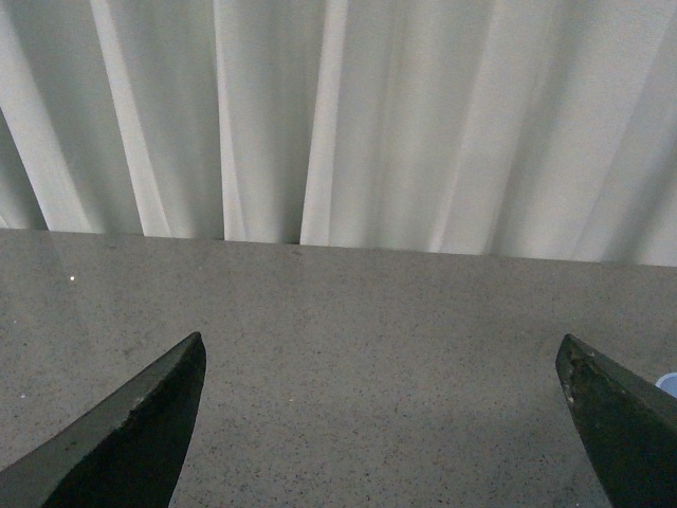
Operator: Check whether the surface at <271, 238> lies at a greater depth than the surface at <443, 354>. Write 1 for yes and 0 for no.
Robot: 1
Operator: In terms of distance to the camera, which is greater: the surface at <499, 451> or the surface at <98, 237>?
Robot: surface at <98, 237>
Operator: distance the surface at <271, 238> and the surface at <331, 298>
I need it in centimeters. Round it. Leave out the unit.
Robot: 18
